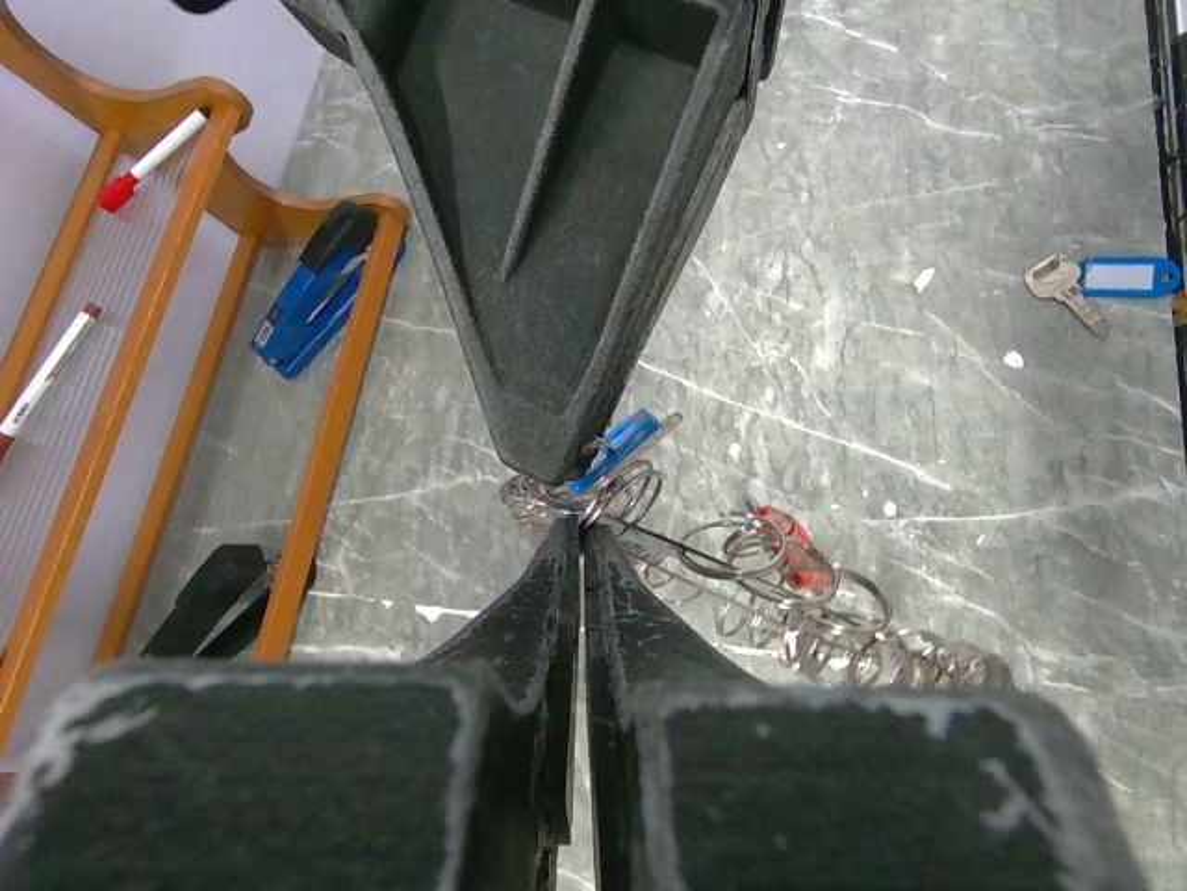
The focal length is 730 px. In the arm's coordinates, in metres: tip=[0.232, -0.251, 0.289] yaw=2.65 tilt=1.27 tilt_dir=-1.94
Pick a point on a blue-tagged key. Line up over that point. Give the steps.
Blue-tagged key: pixel (1106, 277)
Where the gripper would land: (598, 542)
Gap right in the picture ~ 0.183 m
Gap up in the picture ~ 0.193 m
Picture right, in the arm's axes = (cos(yaw), sin(yaw)) = (cos(2.65), sin(2.65)) = (-0.882, 0.472)
Picture up, in the arm's axes = (-sin(yaw), cos(yaw)) = (-0.472, -0.882)
Move = gap right * picture right + gap up * picture up = 0.183 * (-0.882, 0.472) + 0.193 * (-0.472, -0.882) = (-0.253, -0.084) m
New position = tip + move = (0.232, -0.251) + (-0.253, -0.084) = (-0.021, -0.335) m
Distance to move = sqrt((-0.253)**2 + (-0.084)**2) = 0.267 m
Already lined up (within 0.02 m)? 0.267 >= 0.02, so no
